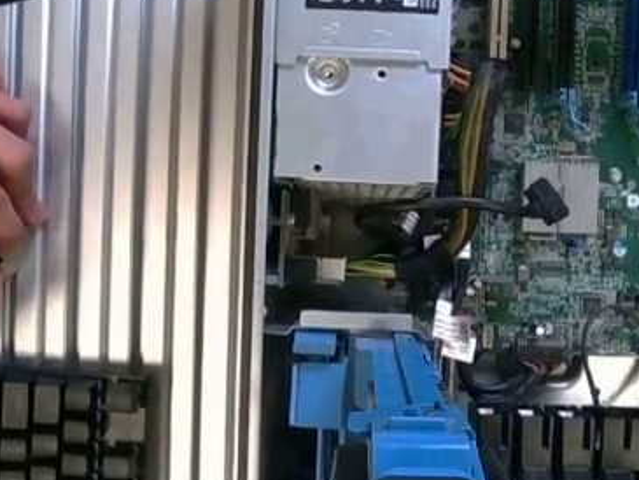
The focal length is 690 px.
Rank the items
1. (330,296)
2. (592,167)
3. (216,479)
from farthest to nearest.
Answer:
(216,479) > (592,167) > (330,296)

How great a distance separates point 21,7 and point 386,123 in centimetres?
29.7

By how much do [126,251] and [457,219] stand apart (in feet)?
0.718

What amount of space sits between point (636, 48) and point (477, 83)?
0.138 metres

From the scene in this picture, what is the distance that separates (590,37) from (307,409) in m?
0.284

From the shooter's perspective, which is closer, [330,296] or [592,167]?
[330,296]

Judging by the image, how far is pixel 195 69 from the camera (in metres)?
0.440

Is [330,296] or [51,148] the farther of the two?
[51,148]

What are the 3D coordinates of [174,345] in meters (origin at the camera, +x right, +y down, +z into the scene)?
(-0.091, 0.067, 0.438)

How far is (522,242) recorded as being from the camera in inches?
16.04

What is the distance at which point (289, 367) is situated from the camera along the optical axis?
293mm

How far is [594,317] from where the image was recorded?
40.4cm

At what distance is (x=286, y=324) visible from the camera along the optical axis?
299 mm

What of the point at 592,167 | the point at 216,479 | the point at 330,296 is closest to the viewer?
the point at 330,296

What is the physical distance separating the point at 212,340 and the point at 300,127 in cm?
20.8

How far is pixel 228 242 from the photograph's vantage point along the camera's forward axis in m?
0.435

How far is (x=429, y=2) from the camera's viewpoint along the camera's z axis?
26.2 centimetres

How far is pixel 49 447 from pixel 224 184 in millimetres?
187

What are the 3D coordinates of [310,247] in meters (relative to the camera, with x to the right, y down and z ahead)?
(-0.004, 0.004, 0.354)

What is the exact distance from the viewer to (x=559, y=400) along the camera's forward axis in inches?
16.26

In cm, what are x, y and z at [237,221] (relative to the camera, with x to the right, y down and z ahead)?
(-5.1, -1.1, 43.4)

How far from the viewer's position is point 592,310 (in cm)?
40.5
